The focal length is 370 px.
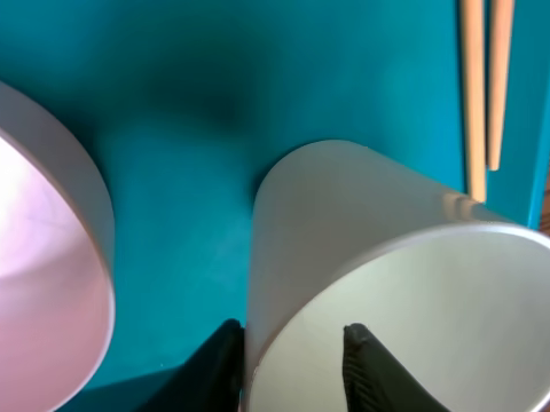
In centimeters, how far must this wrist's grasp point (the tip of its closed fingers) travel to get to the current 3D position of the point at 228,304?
7.8

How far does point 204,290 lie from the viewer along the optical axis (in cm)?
16.3

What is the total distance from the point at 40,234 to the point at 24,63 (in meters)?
0.058

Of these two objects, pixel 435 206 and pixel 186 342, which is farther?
pixel 186 342

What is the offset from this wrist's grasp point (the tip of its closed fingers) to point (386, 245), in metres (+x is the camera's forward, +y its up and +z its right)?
(-0.032, 0.027, 0.015)

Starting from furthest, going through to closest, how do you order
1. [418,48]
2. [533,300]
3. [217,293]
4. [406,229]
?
[217,293]
[418,48]
[533,300]
[406,229]

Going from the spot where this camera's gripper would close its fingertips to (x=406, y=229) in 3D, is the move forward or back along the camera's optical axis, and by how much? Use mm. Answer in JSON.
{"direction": "back", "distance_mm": 30}

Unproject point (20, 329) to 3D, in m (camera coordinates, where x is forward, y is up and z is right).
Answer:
(0.136, -0.044, -0.090)

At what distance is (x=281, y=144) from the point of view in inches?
5.39

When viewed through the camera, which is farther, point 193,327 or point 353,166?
point 193,327

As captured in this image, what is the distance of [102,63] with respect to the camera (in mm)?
119

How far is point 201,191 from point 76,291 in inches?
2.17

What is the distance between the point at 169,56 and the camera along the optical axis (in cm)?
12.0

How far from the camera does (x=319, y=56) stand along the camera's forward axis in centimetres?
12.5

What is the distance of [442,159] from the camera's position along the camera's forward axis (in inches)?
5.83

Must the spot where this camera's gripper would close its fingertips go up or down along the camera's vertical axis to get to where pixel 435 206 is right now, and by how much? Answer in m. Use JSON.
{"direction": "up", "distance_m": 0.034}

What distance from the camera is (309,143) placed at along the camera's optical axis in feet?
0.454

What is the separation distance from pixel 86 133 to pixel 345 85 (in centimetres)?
9.0

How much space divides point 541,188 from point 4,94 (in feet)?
0.609

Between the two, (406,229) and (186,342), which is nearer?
(406,229)

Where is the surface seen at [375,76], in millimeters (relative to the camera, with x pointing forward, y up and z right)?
(130, 46, 36)

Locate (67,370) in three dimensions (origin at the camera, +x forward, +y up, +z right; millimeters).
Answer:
(119, -52, -65)

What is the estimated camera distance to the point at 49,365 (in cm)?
12.4

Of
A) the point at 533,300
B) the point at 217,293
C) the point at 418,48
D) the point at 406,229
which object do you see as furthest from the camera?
the point at 217,293

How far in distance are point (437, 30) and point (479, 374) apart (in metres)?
0.112

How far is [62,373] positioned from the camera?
0.395ft

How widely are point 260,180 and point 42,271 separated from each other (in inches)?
3.41
